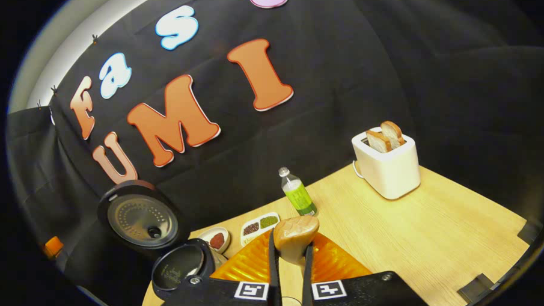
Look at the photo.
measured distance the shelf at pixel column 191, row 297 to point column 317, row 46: Can't see any shelf.
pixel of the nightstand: No nightstand visible.
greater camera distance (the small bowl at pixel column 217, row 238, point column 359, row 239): The small bowl at pixel column 217, row 238.
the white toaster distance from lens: 39 centimetres.
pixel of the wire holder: Not found.
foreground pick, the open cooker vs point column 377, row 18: The open cooker.
